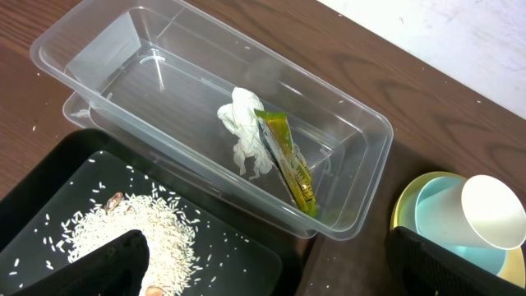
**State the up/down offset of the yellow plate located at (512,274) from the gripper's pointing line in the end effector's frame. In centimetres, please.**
down by 22.0 cm

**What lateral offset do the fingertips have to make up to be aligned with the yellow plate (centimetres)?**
right by 31.5 cm

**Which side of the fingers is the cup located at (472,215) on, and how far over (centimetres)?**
right by 21.1 cm

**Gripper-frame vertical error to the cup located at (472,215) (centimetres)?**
down by 10.6 cm

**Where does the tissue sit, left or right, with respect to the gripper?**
left

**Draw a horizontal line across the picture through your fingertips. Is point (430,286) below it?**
yes

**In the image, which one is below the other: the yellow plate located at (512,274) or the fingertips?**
the yellow plate located at (512,274)

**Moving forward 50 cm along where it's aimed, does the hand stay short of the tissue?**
no

